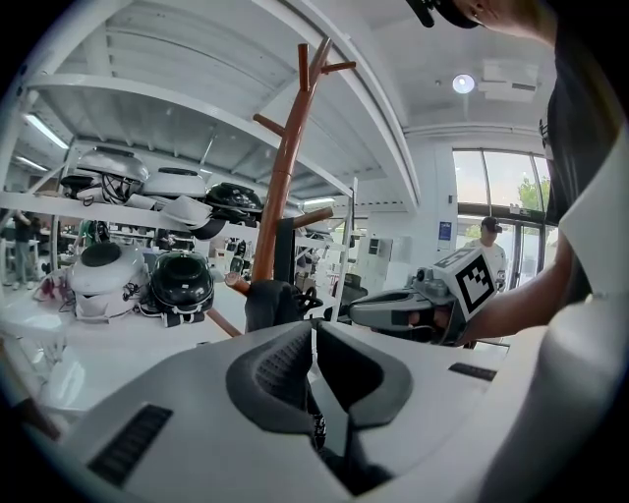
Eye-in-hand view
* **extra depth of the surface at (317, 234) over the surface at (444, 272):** 893 mm
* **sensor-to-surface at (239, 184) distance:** 1070 mm
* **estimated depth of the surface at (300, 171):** 867 mm
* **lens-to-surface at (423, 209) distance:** 3425 mm
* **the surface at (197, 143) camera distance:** 579 mm
